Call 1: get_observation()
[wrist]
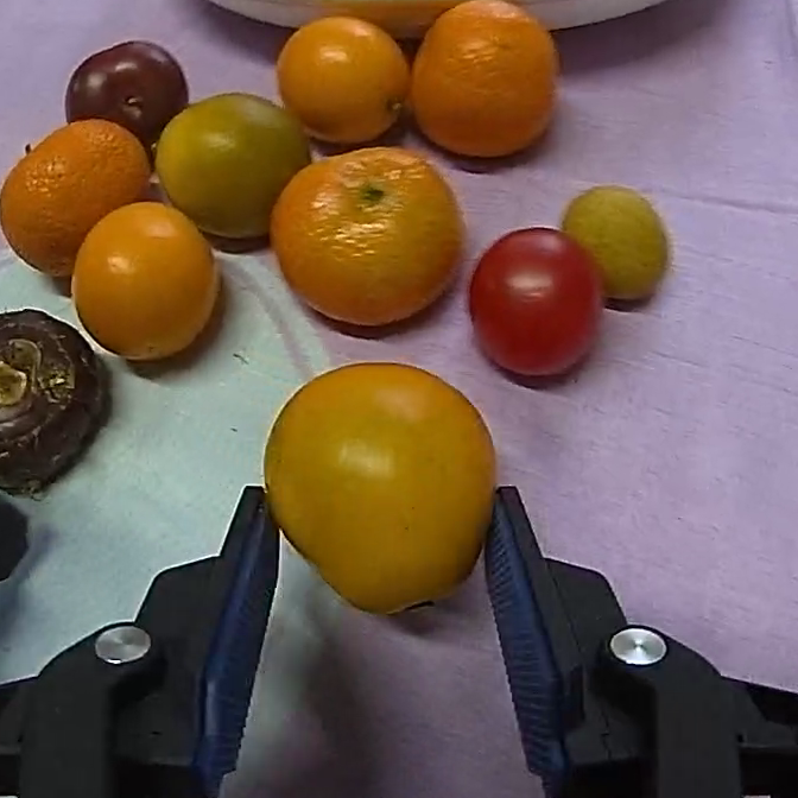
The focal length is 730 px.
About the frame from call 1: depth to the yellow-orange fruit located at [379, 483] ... 0.102 m
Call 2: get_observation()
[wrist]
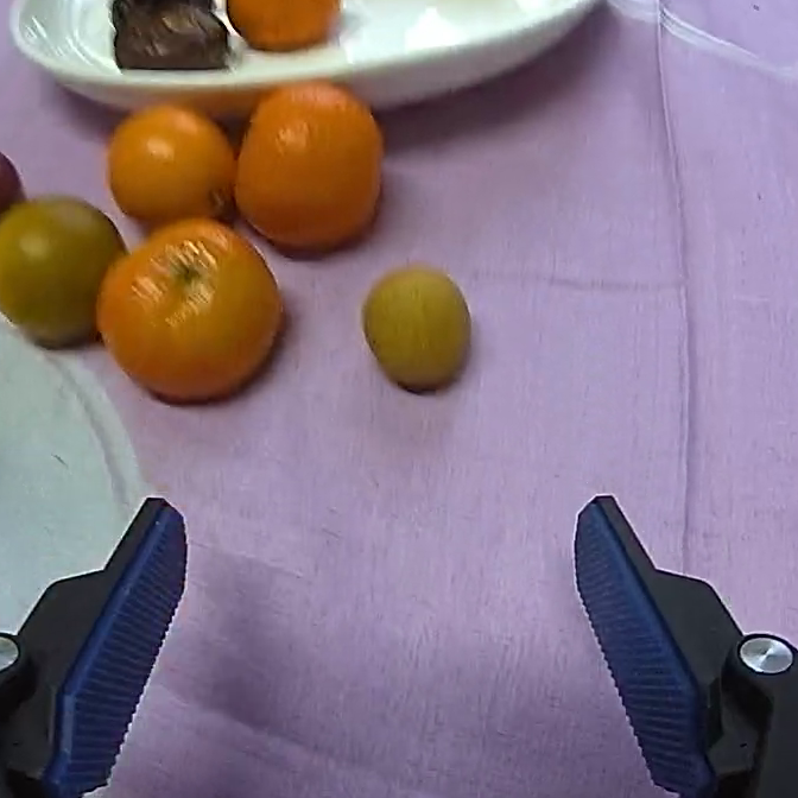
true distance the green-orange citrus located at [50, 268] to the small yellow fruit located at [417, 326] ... 0.092 m
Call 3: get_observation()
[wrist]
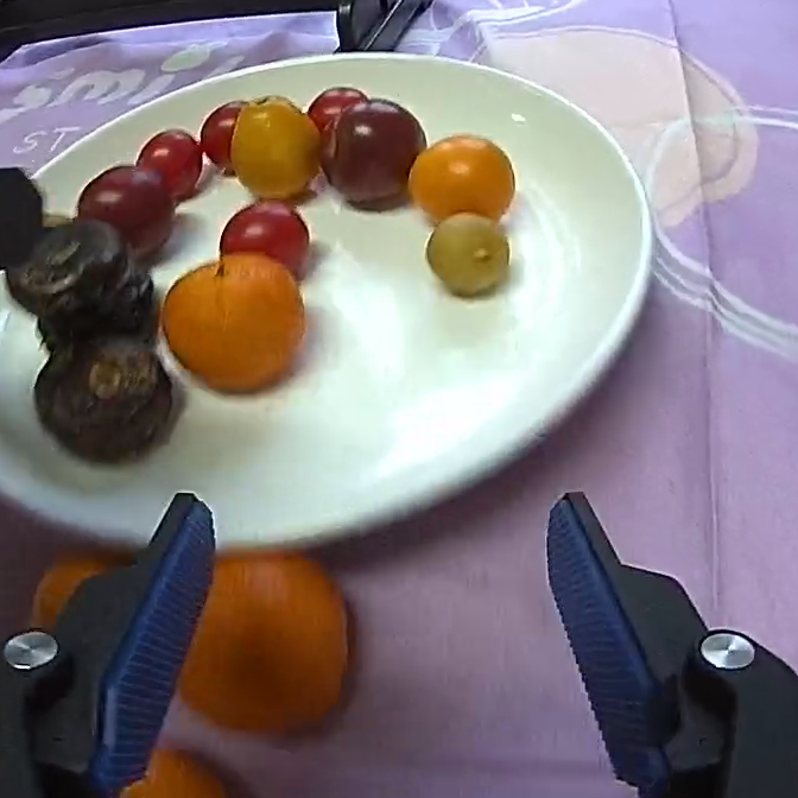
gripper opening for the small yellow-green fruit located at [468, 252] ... 0.028 m
